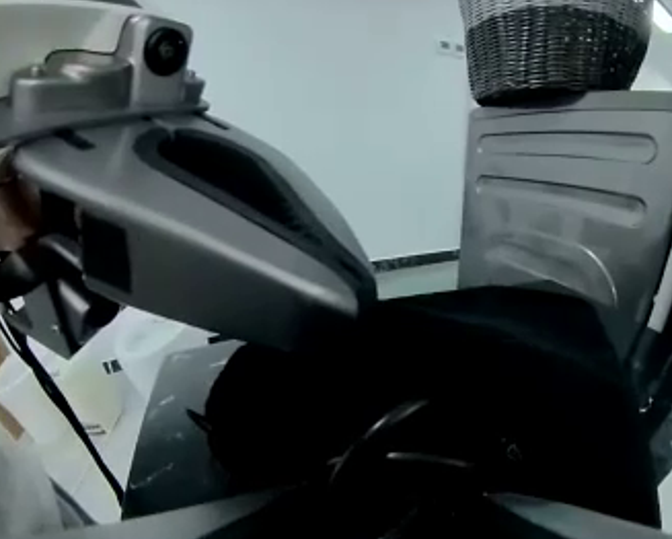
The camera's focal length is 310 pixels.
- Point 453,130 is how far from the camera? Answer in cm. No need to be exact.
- roughly 198cm
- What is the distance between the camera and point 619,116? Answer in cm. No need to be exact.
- roughly 34cm
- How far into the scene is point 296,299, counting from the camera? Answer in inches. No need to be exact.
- roughly 3in
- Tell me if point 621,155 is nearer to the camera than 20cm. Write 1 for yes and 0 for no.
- 0
